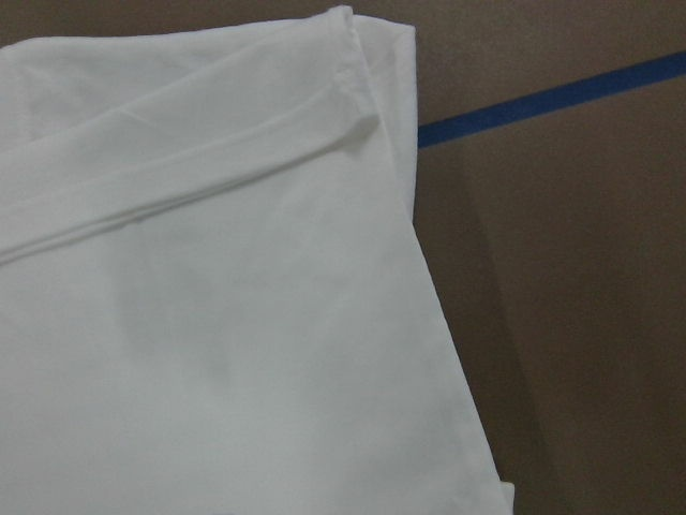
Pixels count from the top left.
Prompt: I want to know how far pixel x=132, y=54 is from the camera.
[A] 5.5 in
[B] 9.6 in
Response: B

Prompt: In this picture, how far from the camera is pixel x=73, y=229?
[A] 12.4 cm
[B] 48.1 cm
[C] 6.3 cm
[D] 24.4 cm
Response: D

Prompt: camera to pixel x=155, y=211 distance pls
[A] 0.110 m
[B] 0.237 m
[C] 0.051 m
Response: B

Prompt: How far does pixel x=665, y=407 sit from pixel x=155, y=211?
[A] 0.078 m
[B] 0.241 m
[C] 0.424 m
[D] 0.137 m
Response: B

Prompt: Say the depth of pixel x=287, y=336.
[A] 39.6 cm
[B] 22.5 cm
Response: B

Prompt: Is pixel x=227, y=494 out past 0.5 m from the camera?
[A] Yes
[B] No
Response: B

